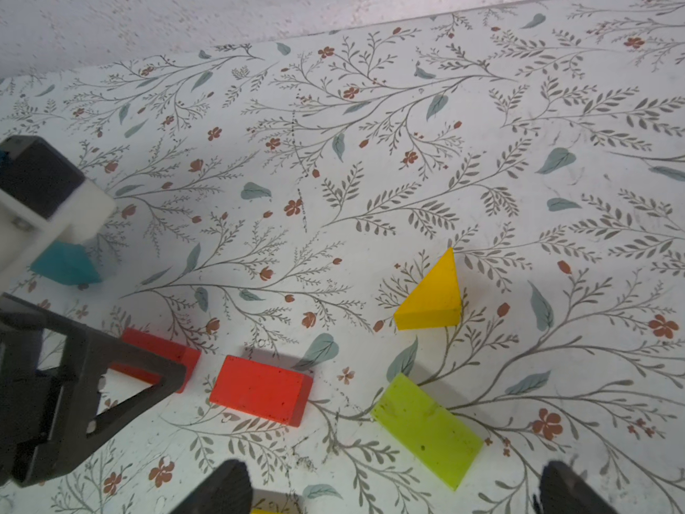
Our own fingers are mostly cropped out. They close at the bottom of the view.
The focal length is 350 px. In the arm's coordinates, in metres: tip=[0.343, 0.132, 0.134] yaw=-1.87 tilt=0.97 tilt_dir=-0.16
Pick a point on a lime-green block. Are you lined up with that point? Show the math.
Lime-green block: at (426, 429)
Going straight down, the gripper lands at: (439, 486)
Gap right in the image ≈ -0.004 m
Gap up in the image ≈ 0.026 m
Image right, in the arm's axes = (cos(yaw), sin(yaw)) = (cos(-1.87), sin(-1.87)) = (-0.295, -0.956)
Image up, in the arm's axes = (-sin(yaw), cos(yaw)) = (0.956, -0.295)
Move = gap right × image right + gap up × image up = -0.004 × (-0.295, -0.956) + 0.026 × (0.956, -0.295) = (0.026, -0.004) m
New position = tip + move = (0.343, 0.132) + (0.026, -0.004) = (0.369, 0.128) m
Distance to move = √(0.026² + (-0.004)²) = 0.026 m
Lined up (within 0.02 m)? 0.026 ≥ 0.02, so no
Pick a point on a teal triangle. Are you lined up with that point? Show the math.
Teal triangle: at (64, 263)
Going straight down, the gripper lands at: (439, 486)
Gap right in the image ≈ -0.293 m
Gap up in the image ≈ 0.146 m
Image right, in the arm's axes = (cos(yaw), sin(yaw)) = (cos(-1.87), sin(-1.87)) = (-0.295, -0.956)
Image up, in the arm's axes = (-sin(yaw), cos(yaw)) = (0.956, -0.295)
Move = gap right × image right + gap up × image up = -0.293 × (-0.295, -0.956) + 0.146 × (0.956, -0.295) = (0.226, 0.237) m
New position = tip + move = (0.343, 0.132) + (0.226, 0.237) = (0.569, 0.369) m
Distance to move = √(0.226² + 0.237²) = 0.327 m
Lined up (within 0.02 m)? 0.327 ≥ 0.02, so no
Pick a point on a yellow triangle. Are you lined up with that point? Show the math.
Yellow triangle: at (432, 296)
Going straight down, the gripper lands at: (439, 486)
Gap right in the image ≈ 0.004 m
Gap up in the image ≈ 0.095 m
Image right, in the arm's axes = (cos(yaw), sin(yaw)) = (cos(-1.87), sin(-1.87)) = (-0.295, -0.956)
Image up, in the arm's axes = (-sin(yaw), cos(yaw)) = (0.956, -0.295)
Move = gap right × image right + gap up × image up = 0.004 × (-0.295, -0.956) + 0.095 × (0.956, -0.295) = (0.090, -0.032) m
New position = tip + move = (0.343, 0.132) + (0.090, -0.032) = (0.433, 0.100) m
Distance to move = √(0.090² + (-0.032)²) = 0.096 m
Lined up (within 0.02 m)? 0.096 ≥ 0.02, so no
